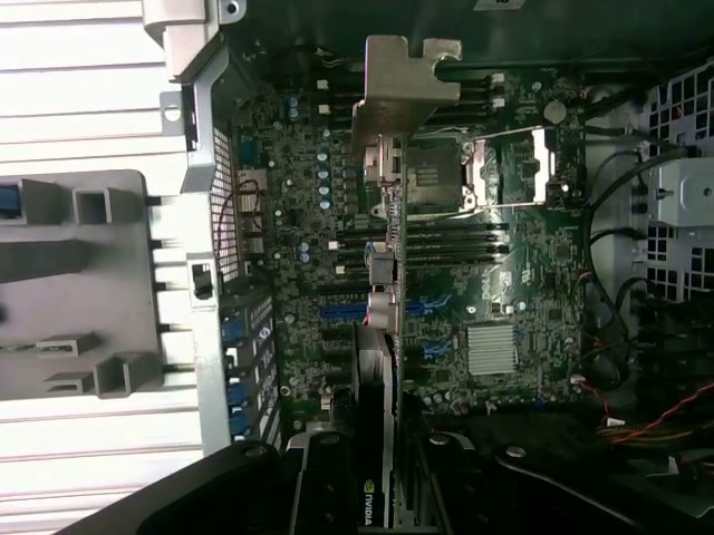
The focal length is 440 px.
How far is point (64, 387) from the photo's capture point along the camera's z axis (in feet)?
1.292

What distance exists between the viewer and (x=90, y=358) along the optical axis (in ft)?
1.342

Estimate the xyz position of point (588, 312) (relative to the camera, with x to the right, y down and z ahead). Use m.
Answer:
(0.217, 0.038, 0.408)

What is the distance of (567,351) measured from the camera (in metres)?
0.406

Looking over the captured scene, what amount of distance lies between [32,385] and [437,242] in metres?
0.402

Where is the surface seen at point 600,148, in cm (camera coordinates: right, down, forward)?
(22.4, -11.3, 39.8)

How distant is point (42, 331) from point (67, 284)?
5.1 cm

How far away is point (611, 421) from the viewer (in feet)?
1.207

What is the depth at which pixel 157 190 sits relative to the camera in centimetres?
40.1

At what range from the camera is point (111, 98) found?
1.286 ft

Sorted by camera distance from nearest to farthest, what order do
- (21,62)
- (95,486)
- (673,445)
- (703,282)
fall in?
1. (673,445)
2. (703,282)
3. (21,62)
4. (95,486)

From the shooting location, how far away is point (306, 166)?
384 millimetres

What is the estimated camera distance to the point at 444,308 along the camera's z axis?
39.8 cm

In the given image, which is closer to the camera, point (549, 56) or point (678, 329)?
point (678, 329)

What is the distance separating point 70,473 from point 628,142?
62.2cm

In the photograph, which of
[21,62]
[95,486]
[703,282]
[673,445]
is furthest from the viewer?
[95,486]

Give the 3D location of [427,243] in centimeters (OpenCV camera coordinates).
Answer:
(6.4, -2.6, 39.2)

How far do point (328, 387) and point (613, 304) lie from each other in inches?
10.28

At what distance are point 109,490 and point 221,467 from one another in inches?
17.31

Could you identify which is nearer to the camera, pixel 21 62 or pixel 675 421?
pixel 675 421

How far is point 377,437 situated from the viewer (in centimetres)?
13.1

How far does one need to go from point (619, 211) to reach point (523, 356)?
16.3cm

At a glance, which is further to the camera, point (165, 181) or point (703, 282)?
point (165, 181)
